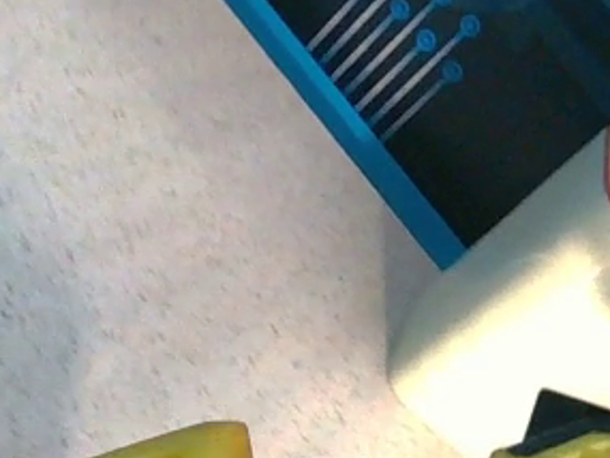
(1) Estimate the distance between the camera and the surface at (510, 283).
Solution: 49.4 centimeters
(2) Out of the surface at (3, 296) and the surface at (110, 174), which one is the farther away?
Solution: the surface at (110, 174)
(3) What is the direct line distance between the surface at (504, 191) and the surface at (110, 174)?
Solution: 34.5 centimeters
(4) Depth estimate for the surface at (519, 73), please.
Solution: 67.0 centimeters
